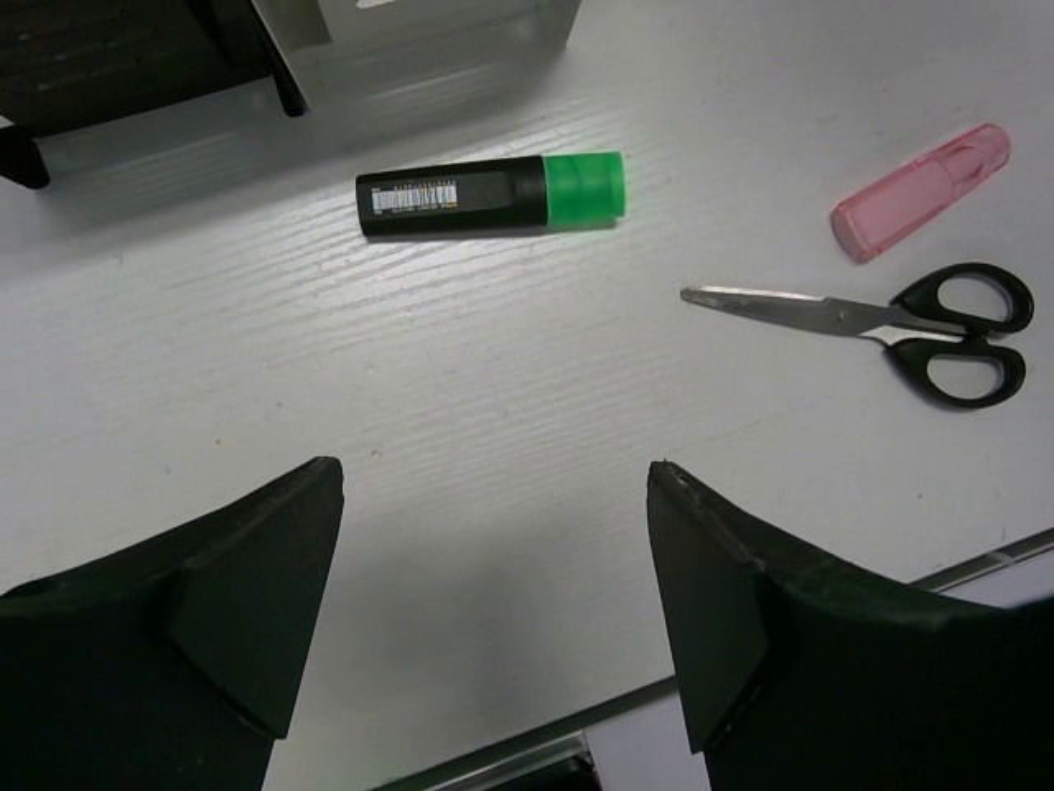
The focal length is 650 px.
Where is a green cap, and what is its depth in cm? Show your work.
Location: (583, 182)
Opposite edges: (547, 192), (624, 186)
Apparent size = √((624 - 547)² + (192 - 186)²) = 77 px
Real size ≈ 3.1 cm
Depth = focal length × real size / apparent size = 650 × 3.1 / 77 = 26.2 cm
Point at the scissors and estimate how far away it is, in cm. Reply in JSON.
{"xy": [919, 330], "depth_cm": 28.2}
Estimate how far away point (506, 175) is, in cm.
24.8
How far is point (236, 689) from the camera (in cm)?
9.5
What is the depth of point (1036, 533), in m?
0.297
